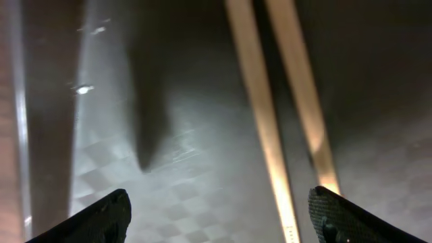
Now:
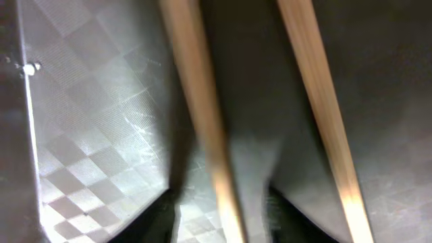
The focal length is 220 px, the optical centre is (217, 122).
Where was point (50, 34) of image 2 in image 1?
[105, 64]
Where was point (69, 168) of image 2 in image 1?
[102, 169]
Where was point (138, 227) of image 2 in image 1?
on the gripper
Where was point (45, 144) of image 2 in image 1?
[85, 149]
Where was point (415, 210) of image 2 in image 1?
[381, 205]
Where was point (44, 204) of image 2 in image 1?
[75, 199]
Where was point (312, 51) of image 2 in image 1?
[305, 84]
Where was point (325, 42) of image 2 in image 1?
[314, 78]
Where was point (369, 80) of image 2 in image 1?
[346, 106]
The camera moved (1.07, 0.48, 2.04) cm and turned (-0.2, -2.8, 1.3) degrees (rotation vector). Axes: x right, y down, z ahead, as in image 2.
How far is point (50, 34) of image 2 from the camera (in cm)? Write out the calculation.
Match in image 1: (105, 64)
Lens distortion: small
Corrected for the turn = (105, 64) rotated by (0.2, 2.8, -1.3) degrees = (117, 67)
Disparity in x = 117 - 50 = 67 px
Pixels from centre = 117 - 217 = -100 px
Depth = (focal length * move right - pixels from centre * move ahead) / disparity = (220 * 1.07 - (-100) * 2.04) / 67 = (235.4 - (-204)) / 67 = 439.4 / 67 = 6.6 cm
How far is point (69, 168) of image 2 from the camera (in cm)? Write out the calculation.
Match in image 1: (102, 169)
Lens distortion: small
Corrected for the turn = (102, 169) rotated by (0.2, 2.8, -1.3) degrees = (116, 170)
Disparity in x = 116 - 69 = 47 px
Pixels from centre = 116 - 217 = -101 px
Depth = (focal length * move right - pixels from centre * move ahead) / disparity = (220 * 1.07 - (-101) * 2.04) / 47 = (235.4 - (-206.04)) / 47 = 441.44 / 47 = 9.4 cm
